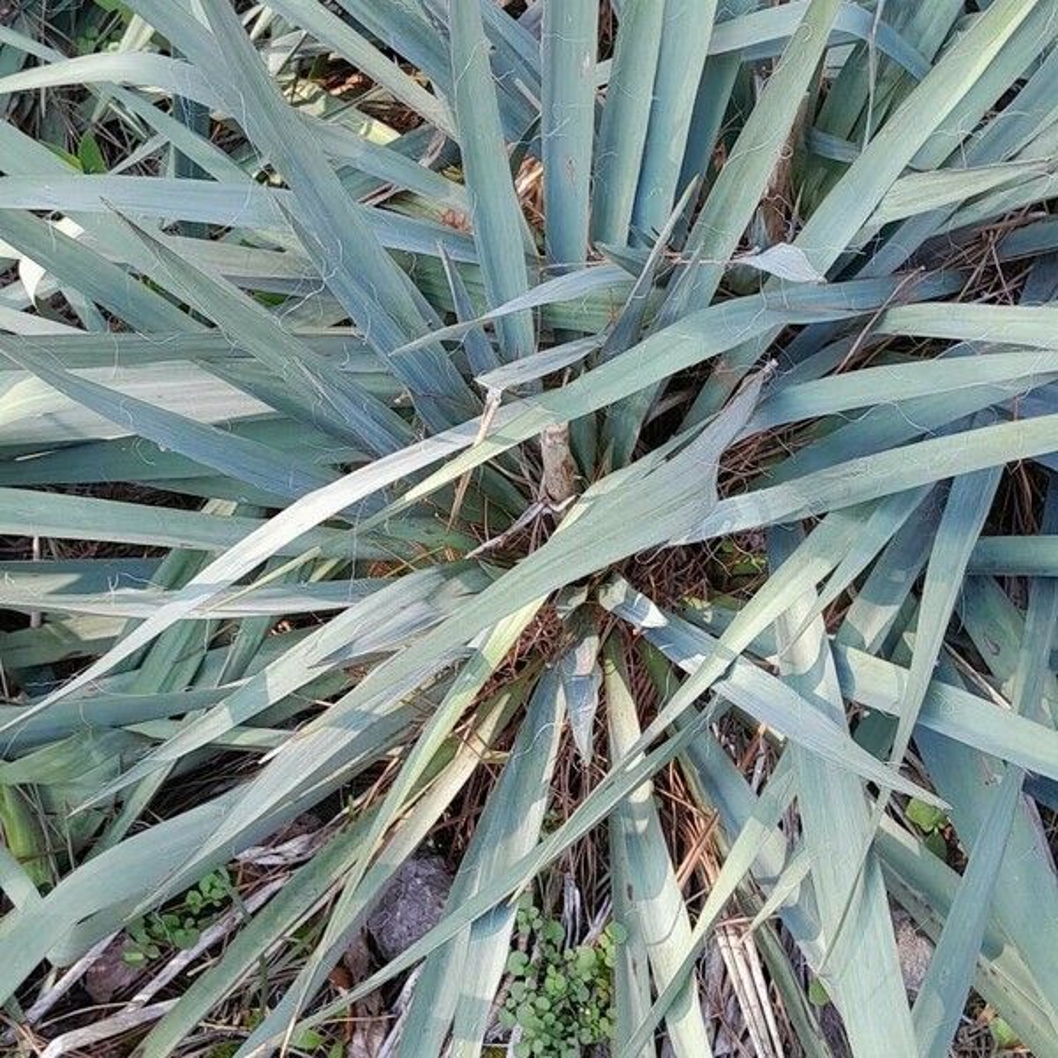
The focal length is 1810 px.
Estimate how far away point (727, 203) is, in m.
0.93
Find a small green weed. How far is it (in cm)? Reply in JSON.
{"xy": [178, 921], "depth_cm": 111.1}
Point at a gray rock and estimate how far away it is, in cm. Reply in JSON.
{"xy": [409, 905], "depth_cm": 111.5}
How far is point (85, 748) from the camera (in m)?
1.02
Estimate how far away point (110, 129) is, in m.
1.26
